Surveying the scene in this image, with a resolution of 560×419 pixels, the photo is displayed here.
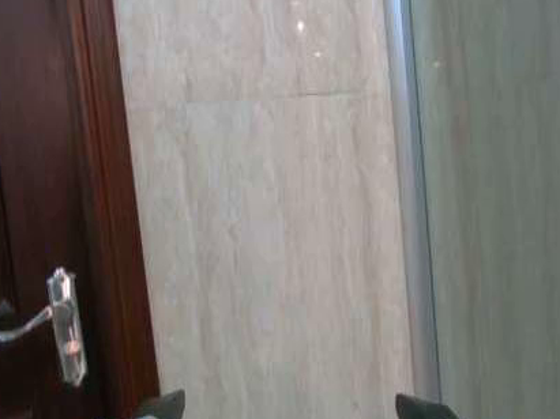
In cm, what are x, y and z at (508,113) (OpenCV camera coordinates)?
(35.8, -11.2, 71.5)

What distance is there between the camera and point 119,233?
0.660 m

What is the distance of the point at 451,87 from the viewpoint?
817 millimetres

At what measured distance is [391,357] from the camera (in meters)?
0.868

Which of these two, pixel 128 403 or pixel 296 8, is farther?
pixel 296 8

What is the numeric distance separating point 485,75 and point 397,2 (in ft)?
0.719

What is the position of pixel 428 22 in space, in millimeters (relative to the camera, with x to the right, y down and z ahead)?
(275, -260, 857)

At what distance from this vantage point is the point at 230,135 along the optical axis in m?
0.756

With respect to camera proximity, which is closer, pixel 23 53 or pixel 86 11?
pixel 86 11

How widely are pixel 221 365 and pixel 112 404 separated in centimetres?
18.0

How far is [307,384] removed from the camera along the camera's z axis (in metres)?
0.793

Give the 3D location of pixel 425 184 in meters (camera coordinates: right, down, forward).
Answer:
(0.279, -0.035, 0.866)

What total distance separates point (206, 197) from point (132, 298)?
17.0 centimetres

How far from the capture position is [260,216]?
0.771m

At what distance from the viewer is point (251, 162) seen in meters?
0.768

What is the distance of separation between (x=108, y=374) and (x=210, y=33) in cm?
44.8

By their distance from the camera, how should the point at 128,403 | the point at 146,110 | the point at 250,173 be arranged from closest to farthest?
the point at 128,403 → the point at 146,110 → the point at 250,173

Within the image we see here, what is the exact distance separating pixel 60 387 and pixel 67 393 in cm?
1.4

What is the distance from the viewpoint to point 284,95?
799mm

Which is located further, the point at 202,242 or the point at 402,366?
the point at 402,366

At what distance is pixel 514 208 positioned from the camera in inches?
28.03

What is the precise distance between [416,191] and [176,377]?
51.3 cm

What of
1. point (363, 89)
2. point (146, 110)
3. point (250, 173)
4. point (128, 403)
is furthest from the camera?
point (363, 89)
